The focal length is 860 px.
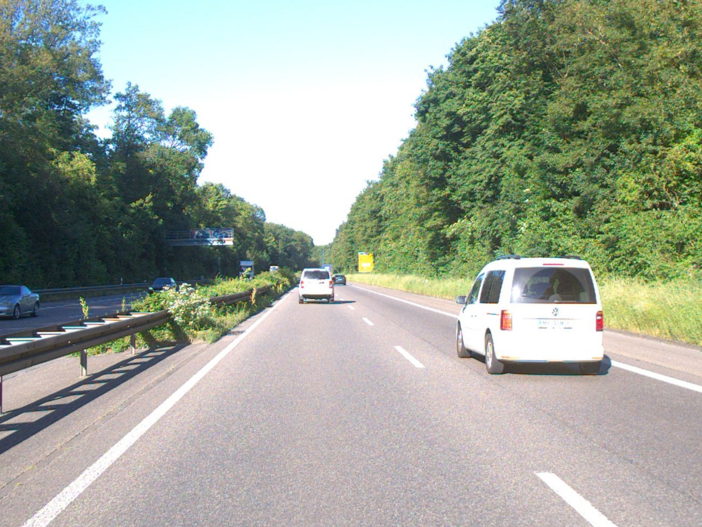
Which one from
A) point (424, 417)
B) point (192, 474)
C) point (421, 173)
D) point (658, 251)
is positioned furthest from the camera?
point (421, 173)

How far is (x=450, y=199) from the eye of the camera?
69419mm

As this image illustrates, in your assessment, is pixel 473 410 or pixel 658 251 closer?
pixel 473 410

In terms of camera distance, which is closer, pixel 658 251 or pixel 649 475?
pixel 649 475

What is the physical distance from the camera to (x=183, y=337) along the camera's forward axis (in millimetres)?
19894

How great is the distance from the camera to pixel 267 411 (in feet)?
31.1

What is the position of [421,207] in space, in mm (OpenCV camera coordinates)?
(5873, -4413, 72338)

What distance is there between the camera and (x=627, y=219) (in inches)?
1307

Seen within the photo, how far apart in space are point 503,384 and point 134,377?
544 cm

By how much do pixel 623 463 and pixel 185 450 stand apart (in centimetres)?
371

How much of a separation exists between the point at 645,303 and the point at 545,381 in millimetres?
10259

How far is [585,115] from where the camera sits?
133 feet

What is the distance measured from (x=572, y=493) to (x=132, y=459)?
11.5 ft

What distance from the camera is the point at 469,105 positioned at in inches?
2212

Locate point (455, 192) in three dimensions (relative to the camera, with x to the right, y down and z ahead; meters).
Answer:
(8.21, -5.29, 68.41)

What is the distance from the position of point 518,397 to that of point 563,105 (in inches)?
1213

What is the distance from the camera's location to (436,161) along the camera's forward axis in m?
66.4

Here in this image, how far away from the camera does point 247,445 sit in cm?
762

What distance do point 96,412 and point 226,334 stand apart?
39.0 ft

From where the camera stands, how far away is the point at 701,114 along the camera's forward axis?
115ft

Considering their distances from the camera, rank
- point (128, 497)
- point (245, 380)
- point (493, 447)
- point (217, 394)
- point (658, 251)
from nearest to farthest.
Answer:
point (128, 497) → point (493, 447) → point (217, 394) → point (245, 380) → point (658, 251)

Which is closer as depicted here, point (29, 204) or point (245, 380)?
point (245, 380)

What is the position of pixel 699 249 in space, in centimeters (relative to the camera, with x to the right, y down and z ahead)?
(1232, -47, 3092)
